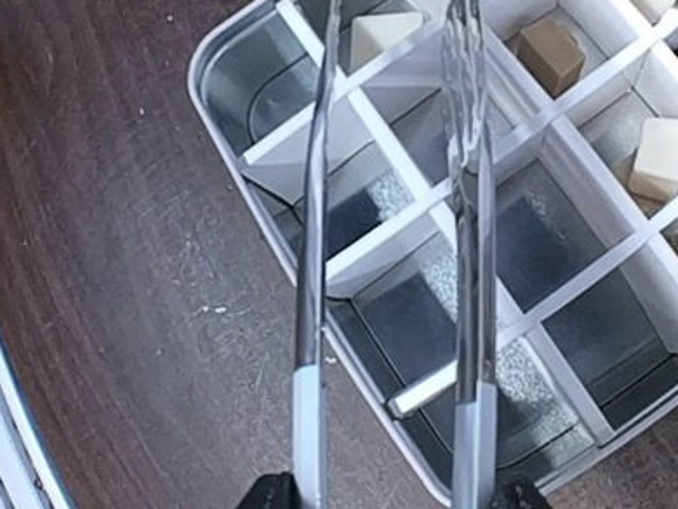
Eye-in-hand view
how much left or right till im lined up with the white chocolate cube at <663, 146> Right by 3.4 inches.
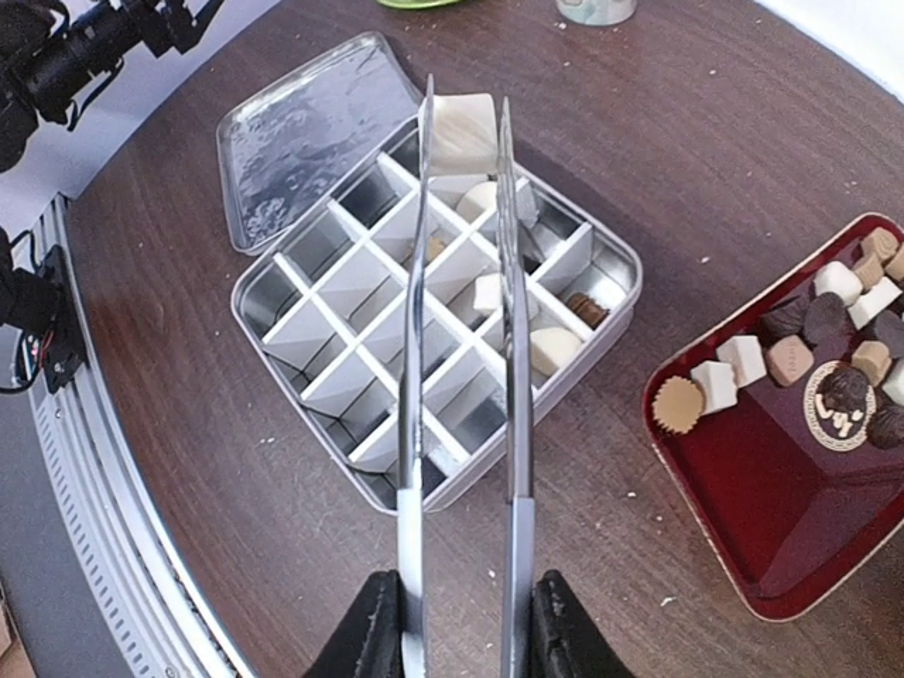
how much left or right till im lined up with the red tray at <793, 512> Right by 7.5 inches.
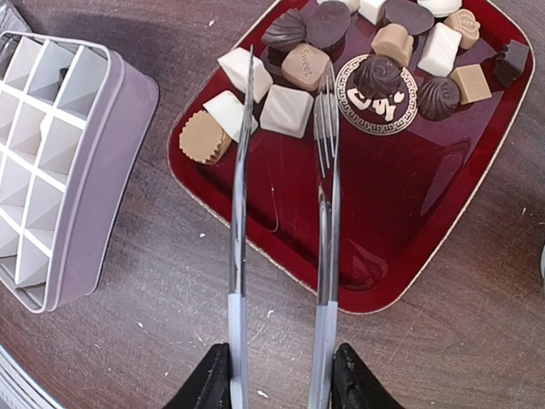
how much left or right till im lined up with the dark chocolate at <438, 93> Right by 3.8 inches.
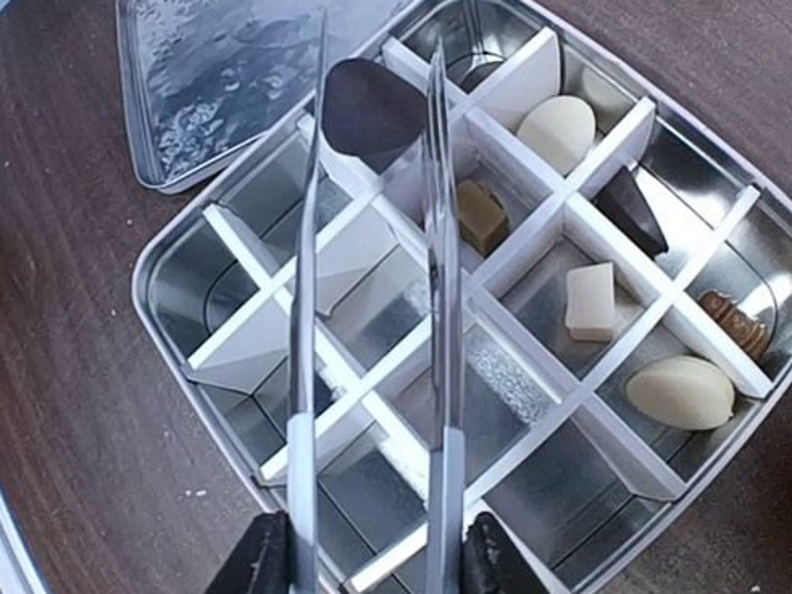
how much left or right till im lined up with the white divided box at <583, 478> Right by 3.0 inches.
